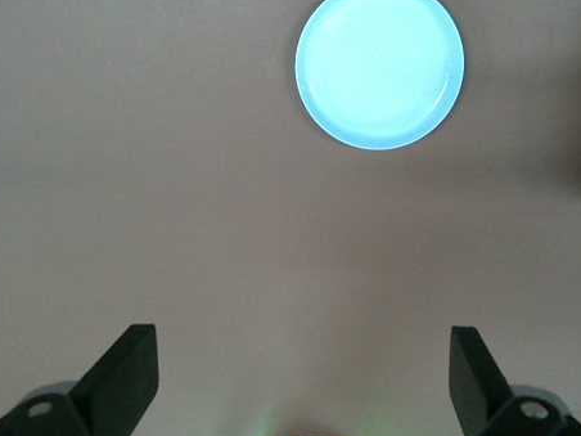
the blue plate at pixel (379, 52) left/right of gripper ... right
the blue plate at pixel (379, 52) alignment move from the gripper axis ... 60mm right, then 154mm up
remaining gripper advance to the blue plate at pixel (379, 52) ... 407mm
